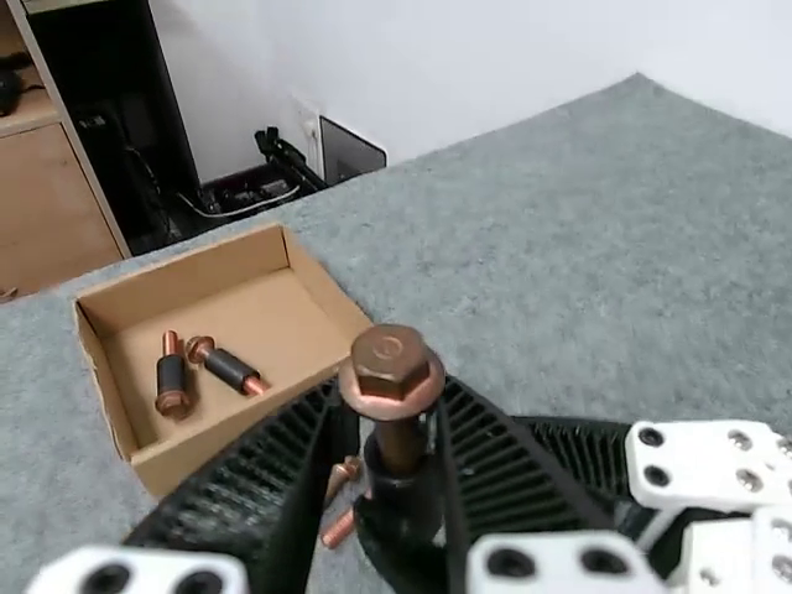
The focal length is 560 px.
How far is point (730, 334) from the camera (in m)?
0.372
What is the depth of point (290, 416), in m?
0.114
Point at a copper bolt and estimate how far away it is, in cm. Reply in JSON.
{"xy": [344, 475], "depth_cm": 32.8}
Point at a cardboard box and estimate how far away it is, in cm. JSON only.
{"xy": [251, 291], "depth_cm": 46.5}
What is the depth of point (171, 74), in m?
1.549
